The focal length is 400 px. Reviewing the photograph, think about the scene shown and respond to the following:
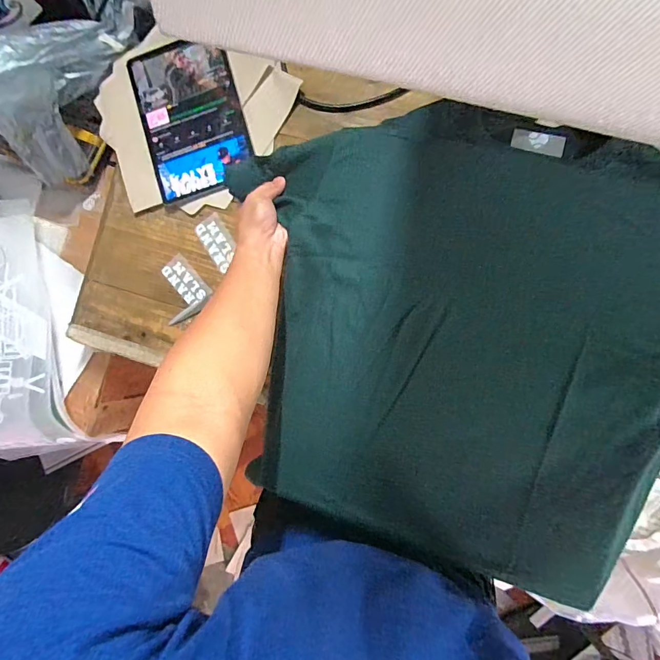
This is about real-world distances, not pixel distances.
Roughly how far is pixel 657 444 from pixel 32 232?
99.3cm

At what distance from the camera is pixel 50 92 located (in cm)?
62.8

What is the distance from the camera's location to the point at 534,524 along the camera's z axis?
0.440 m

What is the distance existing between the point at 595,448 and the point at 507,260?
22.3 centimetres

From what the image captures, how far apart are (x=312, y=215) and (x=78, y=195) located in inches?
20.86

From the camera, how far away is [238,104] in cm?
63.4

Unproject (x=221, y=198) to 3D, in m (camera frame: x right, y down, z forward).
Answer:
(-0.170, -0.206, 0.631)

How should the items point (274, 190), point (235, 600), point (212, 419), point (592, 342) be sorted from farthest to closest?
point (274, 190), point (592, 342), point (212, 419), point (235, 600)

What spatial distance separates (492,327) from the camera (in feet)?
1.503

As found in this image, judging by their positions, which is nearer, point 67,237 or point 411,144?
point 411,144

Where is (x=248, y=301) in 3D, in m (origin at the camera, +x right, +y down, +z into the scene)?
(-0.086, -0.031, 0.426)

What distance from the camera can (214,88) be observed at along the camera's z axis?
63.7 cm

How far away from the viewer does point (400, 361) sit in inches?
18.47

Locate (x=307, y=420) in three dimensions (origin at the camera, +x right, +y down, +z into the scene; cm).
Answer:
(-2.7, 10.7, 47.6)

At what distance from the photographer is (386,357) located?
0.472 m

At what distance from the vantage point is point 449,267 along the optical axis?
459 millimetres

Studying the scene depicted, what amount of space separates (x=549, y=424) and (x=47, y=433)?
80.5 centimetres

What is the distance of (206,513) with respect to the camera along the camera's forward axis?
26.7 cm

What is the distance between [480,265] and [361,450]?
0.252 metres

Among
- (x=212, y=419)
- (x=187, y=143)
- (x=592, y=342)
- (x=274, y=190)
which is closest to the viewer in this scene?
(x=212, y=419)

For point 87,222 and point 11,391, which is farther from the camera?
point 87,222

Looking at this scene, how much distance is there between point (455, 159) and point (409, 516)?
1.348ft

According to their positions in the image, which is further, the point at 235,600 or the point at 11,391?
the point at 11,391
